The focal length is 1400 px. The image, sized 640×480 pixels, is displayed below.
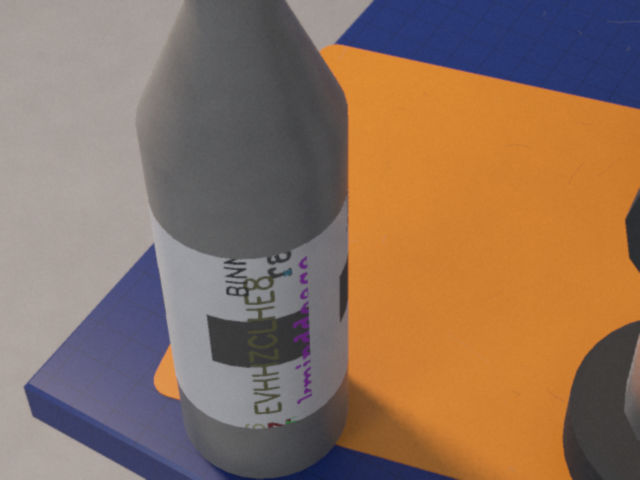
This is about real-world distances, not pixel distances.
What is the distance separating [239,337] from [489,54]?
0.321 meters

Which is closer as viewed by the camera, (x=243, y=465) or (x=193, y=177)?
(x=193, y=177)

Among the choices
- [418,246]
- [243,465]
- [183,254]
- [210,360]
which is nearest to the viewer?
[183,254]

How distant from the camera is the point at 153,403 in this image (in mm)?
642

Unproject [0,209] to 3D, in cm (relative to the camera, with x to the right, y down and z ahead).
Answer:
(-39.0, -3.7, 170.3)

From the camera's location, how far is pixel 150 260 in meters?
0.698

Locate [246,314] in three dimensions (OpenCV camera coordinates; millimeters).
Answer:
(-28, 28, 525)

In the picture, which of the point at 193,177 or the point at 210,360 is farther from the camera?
the point at 210,360

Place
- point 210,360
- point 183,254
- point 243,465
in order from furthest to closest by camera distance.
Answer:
point 243,465
point 210,360
point 183,254

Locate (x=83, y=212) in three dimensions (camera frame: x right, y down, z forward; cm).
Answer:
(-28.7, -3.3, 169.7)

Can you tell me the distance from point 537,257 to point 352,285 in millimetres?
94

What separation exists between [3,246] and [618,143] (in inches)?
41.94

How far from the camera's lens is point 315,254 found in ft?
1.686

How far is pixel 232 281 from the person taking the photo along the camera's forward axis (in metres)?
0.511

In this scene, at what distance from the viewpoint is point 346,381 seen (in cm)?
61.0

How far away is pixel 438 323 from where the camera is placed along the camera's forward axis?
66.9cm

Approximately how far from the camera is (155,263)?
69.7cm

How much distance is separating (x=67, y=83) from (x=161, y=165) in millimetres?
1408

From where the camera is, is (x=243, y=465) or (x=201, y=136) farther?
(x=243, y=465)

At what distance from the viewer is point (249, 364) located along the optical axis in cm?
54.9

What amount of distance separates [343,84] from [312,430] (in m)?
0.247

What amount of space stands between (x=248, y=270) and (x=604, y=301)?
237 mm

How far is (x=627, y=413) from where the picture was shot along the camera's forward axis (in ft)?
1.933
